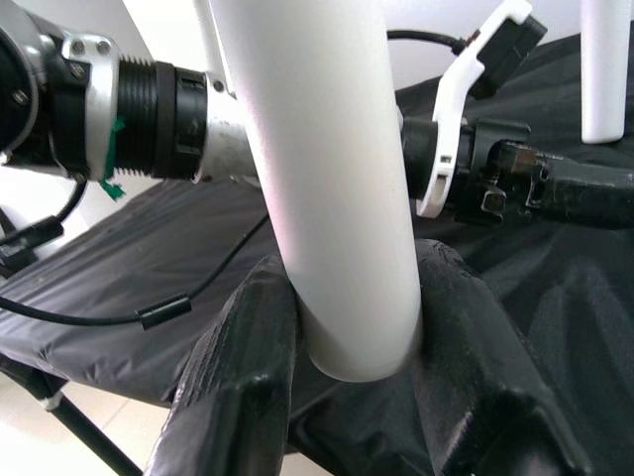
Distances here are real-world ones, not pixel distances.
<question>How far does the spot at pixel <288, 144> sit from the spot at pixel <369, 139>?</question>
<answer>Close to 0.5 inches.</answer>
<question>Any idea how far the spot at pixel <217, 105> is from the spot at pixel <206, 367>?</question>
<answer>I get 6.6 inches.</answer>
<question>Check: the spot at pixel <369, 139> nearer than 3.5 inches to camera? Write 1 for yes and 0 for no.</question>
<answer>1</answer>
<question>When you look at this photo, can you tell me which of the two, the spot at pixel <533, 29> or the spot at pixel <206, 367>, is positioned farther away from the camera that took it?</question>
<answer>The spot at pixel <533, 29> is more distant.</answer>
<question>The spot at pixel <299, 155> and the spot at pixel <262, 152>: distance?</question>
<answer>I get 0.3 inches.</answer>
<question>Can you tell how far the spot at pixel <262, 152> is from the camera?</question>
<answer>Estimated at 2.7 inches.</answer>
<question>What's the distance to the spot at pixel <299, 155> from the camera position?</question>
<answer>Close to 2.6 inches.</answer>
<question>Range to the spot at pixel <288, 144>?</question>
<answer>Somewhere near 2.6 inches.</answer>
